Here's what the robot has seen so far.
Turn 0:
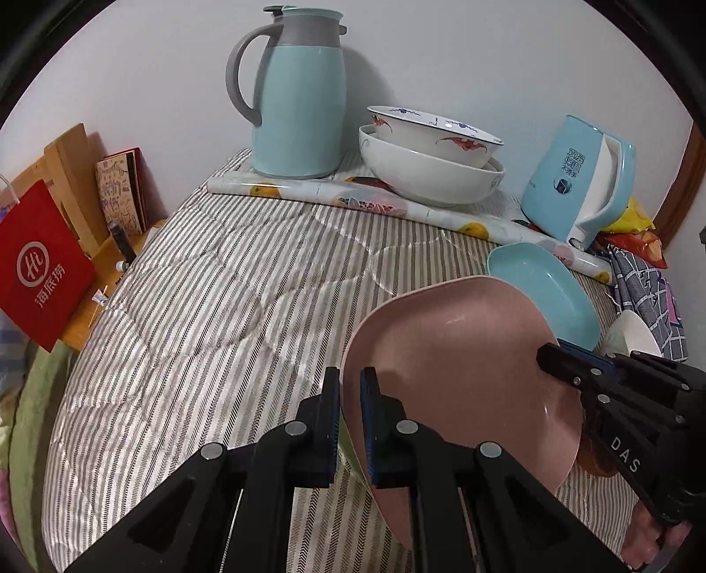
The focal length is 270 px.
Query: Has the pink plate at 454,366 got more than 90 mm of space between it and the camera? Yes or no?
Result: Yes.
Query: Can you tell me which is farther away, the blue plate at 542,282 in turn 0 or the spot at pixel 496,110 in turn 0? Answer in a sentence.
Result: The spot at pixel 496,110 in turn 0 is further.
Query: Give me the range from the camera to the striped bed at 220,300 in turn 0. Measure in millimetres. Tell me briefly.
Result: Close to 211 mm.
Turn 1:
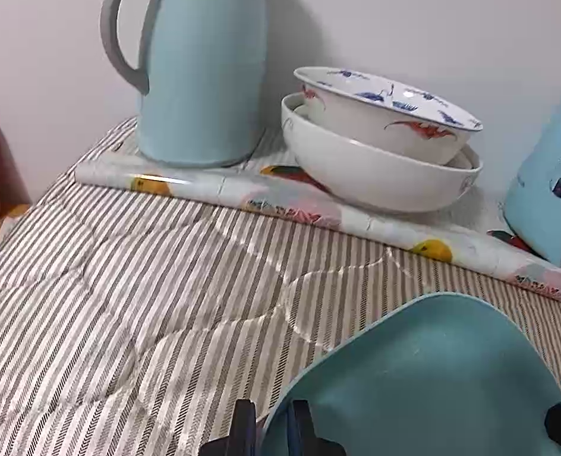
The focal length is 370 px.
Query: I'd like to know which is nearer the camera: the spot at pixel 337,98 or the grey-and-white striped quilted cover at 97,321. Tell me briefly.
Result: the grey-and-white striped quilted cover at 97,321
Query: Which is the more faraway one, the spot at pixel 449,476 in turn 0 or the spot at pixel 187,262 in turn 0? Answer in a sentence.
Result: The spot at pixel 187,262 in turn 0 is the farther one.
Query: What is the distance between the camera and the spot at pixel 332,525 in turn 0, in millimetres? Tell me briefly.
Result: Depth: 123 mm.
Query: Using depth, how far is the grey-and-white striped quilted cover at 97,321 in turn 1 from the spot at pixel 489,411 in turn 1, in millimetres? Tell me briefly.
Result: approx 235 mm
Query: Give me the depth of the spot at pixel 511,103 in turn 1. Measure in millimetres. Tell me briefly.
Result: About 382 mm from the camera.
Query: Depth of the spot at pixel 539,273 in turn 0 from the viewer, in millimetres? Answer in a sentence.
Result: Its depth is about 259 mm.
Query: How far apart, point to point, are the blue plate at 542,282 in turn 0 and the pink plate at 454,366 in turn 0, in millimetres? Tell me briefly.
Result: Just about 206 mm.
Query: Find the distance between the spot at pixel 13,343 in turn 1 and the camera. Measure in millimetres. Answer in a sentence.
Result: The camera is 189 mm from the spot at pixel 13,343 in turn 1.
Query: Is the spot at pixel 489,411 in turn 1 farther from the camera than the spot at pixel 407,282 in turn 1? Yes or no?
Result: No.
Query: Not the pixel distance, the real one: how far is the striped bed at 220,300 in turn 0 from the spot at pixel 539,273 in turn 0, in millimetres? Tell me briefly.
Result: About 336 mm apart.
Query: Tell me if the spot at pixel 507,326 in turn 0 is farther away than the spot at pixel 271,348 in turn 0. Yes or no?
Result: No.
